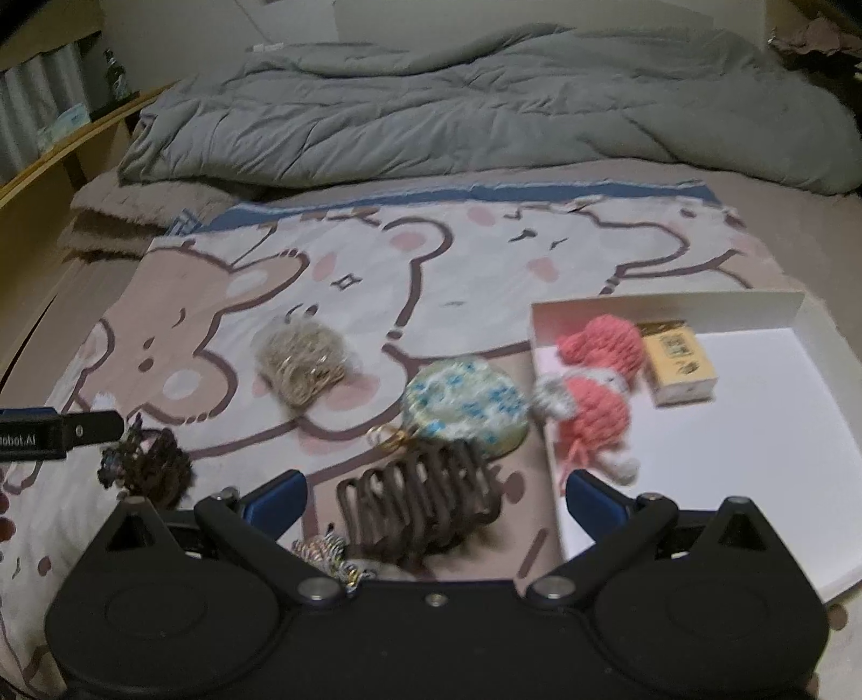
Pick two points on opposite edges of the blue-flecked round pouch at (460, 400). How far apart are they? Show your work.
Physical span ≈ 9.3 cm
Edges: (408, 383), (529, 424)
Span in the image = √((529 − 408)² + (424 − 383)²) = 128 px
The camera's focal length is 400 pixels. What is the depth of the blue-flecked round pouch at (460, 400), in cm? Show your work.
Depth = focal length × physical span / span in the image = 400 × 9.3 / 128 = 29.1 cm
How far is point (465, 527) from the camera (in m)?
0.21
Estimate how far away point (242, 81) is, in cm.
67.3
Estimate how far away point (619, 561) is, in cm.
6.2
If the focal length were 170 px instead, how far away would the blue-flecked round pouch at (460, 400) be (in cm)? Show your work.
Depth = focal length × physical span / span in the image = 170 × 9.3 / 128 = 12.4 cm
